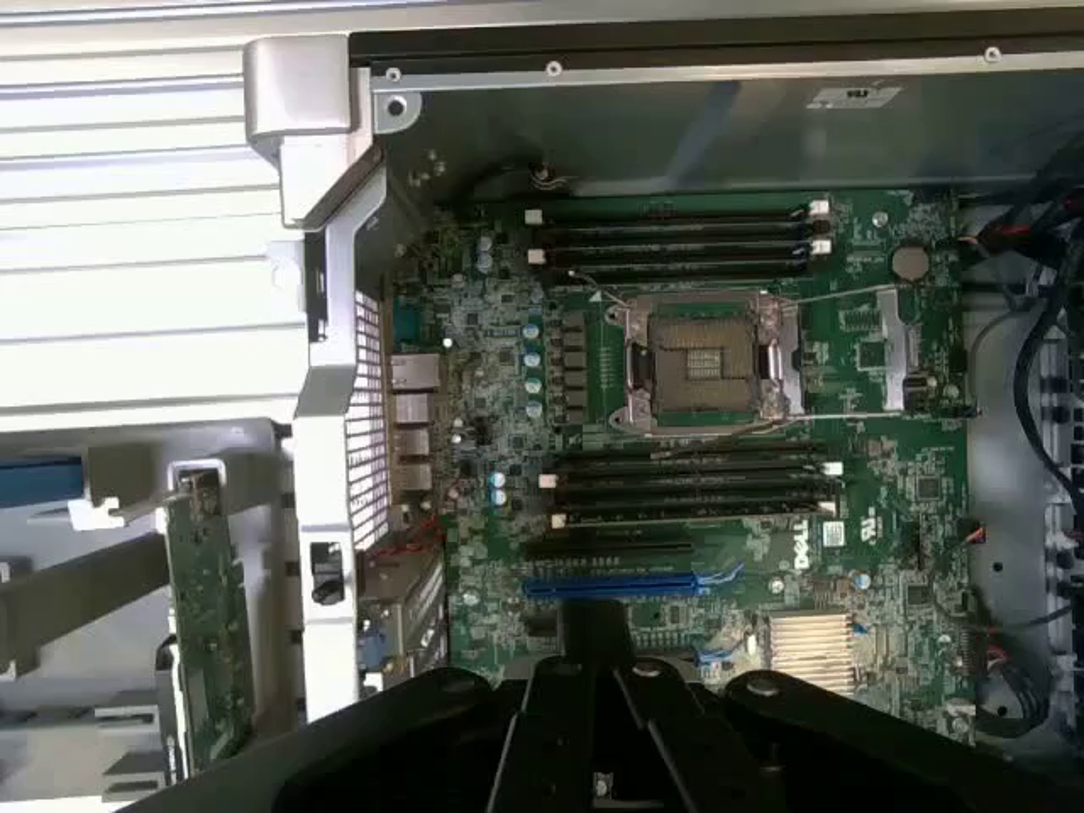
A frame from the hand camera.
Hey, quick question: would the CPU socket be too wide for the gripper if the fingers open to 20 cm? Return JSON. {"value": false}
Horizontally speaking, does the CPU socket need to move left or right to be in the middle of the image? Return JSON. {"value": "left"}
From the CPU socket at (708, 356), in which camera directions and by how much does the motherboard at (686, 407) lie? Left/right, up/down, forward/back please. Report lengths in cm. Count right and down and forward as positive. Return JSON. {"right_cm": -1.2, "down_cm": 2.7, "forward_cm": -0.1}
